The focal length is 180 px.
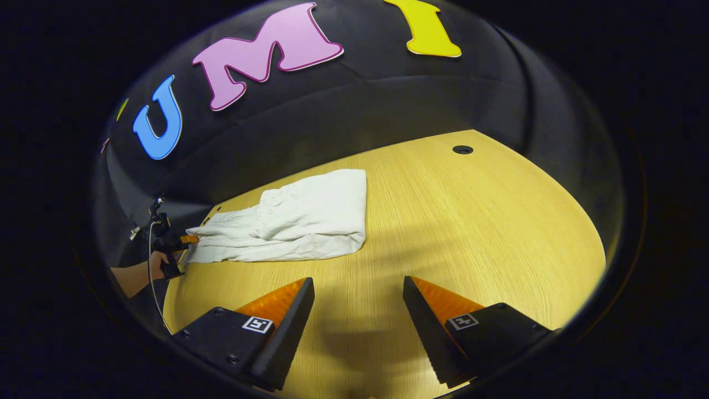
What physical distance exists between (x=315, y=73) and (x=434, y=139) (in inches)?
16.06

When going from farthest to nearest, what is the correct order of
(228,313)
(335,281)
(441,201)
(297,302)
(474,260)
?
(441,201) > (335,281) > (474,260) > (297,302) > (228,313)

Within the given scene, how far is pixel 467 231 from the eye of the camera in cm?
21.6

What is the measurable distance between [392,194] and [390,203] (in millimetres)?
29

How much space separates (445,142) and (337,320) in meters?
0.545

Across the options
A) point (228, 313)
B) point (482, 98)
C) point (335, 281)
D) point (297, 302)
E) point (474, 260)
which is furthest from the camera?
point (482, 98)

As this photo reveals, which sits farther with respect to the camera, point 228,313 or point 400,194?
point 400,194

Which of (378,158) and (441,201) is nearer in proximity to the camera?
(441,201)

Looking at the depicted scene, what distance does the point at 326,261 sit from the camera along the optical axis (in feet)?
0.833

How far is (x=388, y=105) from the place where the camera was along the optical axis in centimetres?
40.8

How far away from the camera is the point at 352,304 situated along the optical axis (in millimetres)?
187

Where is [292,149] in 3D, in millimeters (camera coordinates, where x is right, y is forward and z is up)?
(-195, 495, 188)

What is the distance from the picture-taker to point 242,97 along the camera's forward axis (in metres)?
0.313

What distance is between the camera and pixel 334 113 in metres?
0.413

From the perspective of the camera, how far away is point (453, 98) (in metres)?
0.388

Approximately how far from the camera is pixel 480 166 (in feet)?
1.050

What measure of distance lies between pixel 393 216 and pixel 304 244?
15.5 centimetres

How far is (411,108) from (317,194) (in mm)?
379

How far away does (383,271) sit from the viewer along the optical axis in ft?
0.701

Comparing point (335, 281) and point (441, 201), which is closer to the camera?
point (335, 281)

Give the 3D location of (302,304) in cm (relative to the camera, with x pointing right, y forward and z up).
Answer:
(-3.9, 10.7, -8.4)

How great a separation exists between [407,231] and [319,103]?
400 millimetres

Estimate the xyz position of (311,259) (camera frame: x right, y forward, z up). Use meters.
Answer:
(-0.070, 0.262, -0.099)
